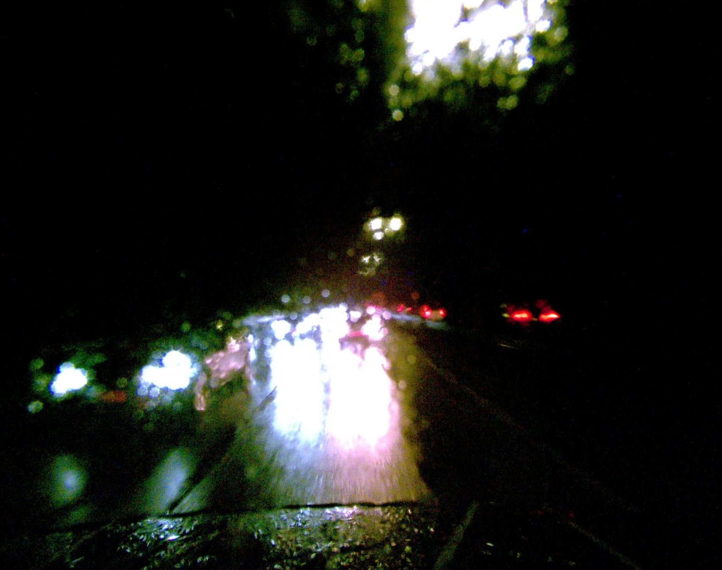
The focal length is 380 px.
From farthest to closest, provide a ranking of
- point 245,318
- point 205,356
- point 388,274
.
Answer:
1. point 245,318
2. point 388,274
3. point 205,356

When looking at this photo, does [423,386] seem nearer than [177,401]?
No

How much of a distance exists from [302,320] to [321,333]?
3731 mm

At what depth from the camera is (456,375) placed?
28.5 ft

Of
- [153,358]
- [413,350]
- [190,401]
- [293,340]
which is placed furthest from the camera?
[293,340]

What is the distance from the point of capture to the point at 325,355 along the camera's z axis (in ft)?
42.5

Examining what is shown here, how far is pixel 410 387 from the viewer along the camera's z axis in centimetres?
764

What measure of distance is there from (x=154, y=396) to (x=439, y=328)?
40.6 ft

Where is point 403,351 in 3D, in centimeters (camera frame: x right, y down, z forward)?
(151, 233, 1351)

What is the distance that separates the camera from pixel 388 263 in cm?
4156

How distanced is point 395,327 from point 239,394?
19360 millimetres

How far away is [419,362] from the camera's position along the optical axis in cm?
1088

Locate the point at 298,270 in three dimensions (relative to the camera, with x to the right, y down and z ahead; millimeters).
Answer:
(-9958, -2346, 61045)

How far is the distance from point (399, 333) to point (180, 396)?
53.7 feet

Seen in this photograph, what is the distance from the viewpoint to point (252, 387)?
8229 mm

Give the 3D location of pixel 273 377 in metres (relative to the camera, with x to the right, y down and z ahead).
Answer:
(-2.13, 2.26, 9.21)

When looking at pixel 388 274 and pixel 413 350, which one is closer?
pixel 413 350

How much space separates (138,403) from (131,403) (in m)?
0.17

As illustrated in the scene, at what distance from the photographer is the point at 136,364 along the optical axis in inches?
197

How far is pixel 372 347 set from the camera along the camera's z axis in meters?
15.7

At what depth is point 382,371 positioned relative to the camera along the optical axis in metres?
9.55

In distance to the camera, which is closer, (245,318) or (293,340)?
(293,340)

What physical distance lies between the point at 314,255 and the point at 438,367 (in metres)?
55.6
